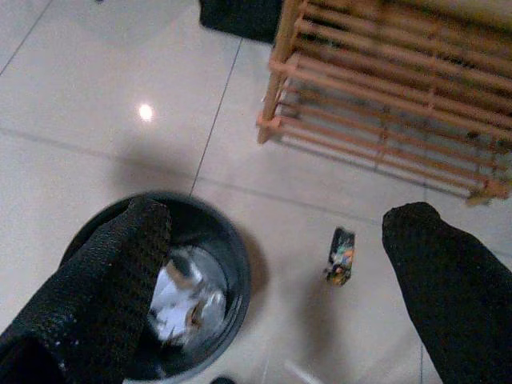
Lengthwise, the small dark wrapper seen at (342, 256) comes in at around 11.6 cm.
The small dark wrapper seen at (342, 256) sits 66.8 cm from the camera.
